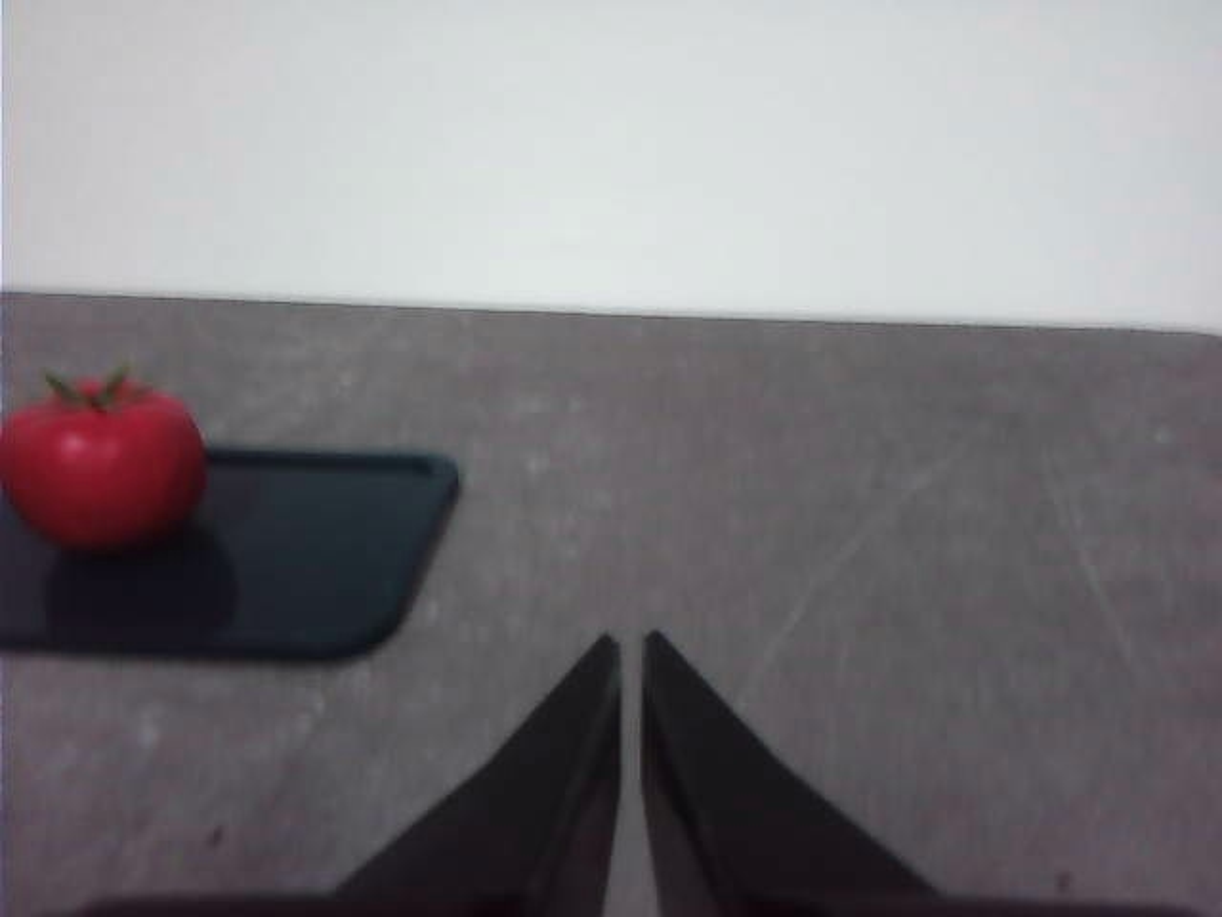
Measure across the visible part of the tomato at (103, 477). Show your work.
Real size: about 7.4 cm
Opposite edges: (103, 383), (103, 549)
Apparent size = 549 - 383 = 166 px
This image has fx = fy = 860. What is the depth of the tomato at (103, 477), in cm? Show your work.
Depth = focal length * real size / apparent size = 860 * 7.4 / 166 = 38.3 cm
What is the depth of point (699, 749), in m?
0.088
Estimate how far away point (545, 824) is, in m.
0.076
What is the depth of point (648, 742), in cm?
10.9
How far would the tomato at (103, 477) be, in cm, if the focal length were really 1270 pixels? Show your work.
Depth = focal length * real size / apparent size = 1270 * 7.4 / 166 = 56.6 cm
